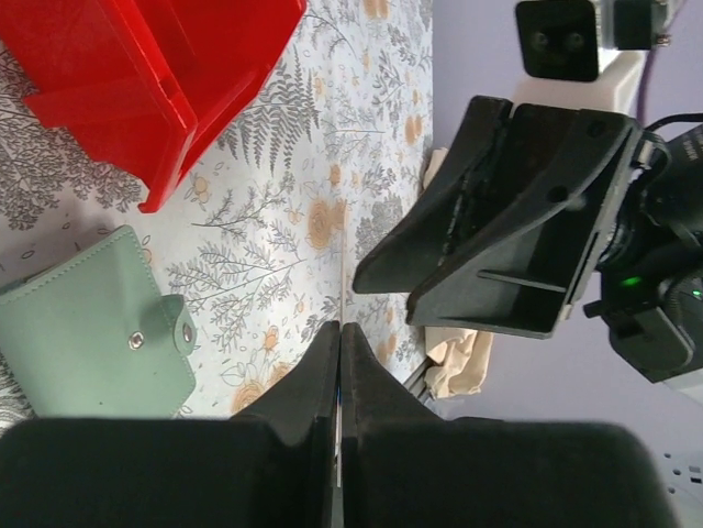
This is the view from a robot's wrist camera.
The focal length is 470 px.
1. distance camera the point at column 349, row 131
about 18.8 in
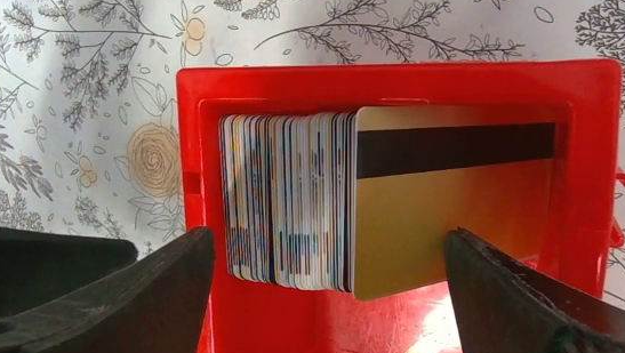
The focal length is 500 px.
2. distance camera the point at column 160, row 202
about 10.5 in
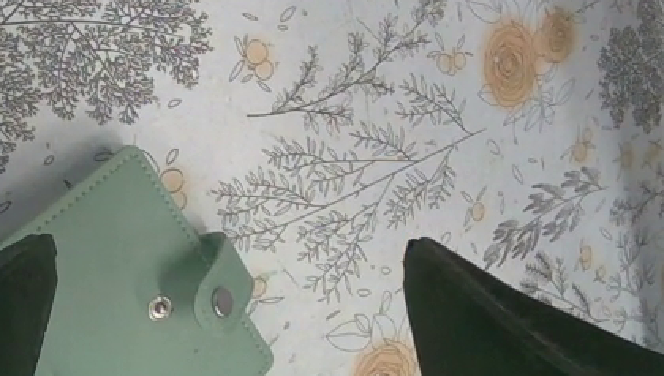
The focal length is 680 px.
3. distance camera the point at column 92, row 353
about 8.5 in
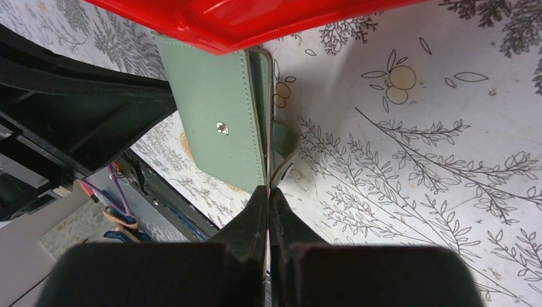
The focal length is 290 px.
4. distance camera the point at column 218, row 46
about 4.2 in
